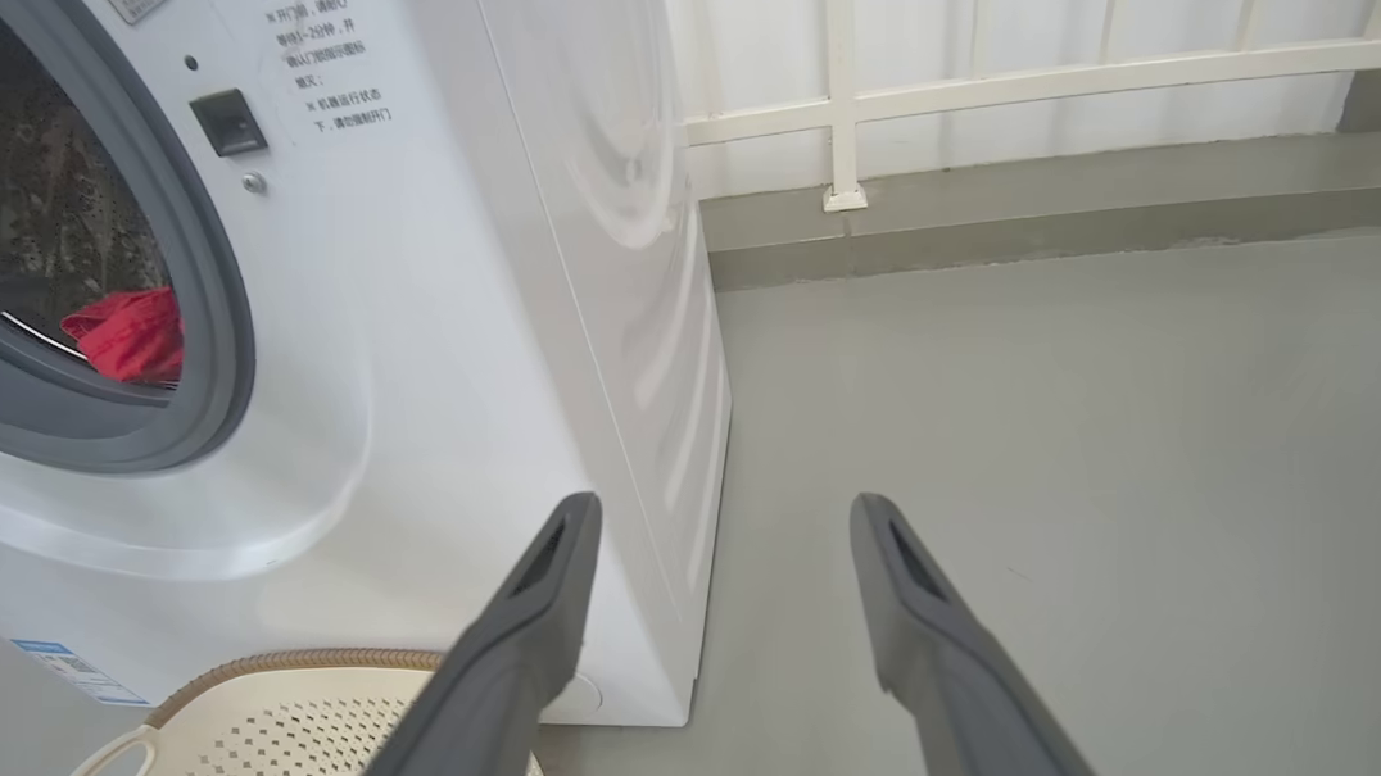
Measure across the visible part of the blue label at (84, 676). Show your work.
True span ≈ 10.6 cm
Edge pixels: (26, 639), (131, 706)
Span in pixels = √((131 − 26)² + (706 − 639)²) = 125 px
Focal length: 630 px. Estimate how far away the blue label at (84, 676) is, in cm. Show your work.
Depth = focal length × true span / span in pixels = 630 × 10.6 / 125 = 53.4 cm
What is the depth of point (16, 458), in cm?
37.1
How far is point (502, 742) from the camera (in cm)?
6.6
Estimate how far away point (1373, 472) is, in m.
0.56
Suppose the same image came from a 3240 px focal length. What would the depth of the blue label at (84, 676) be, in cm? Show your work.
Depth = focal length × true span / span in pixels = 3240 × 10.6 / 125 = 274.8 cm
